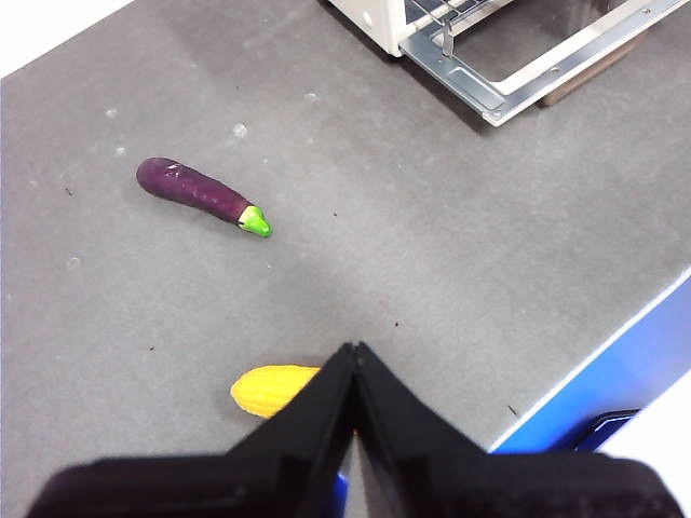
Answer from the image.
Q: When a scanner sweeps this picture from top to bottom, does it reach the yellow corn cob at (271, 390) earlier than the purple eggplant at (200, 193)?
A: No
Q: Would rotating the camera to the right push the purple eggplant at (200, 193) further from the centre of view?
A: Yes
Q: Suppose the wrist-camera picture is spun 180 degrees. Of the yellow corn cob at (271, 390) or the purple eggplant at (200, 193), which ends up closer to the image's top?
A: The yellow corn cob
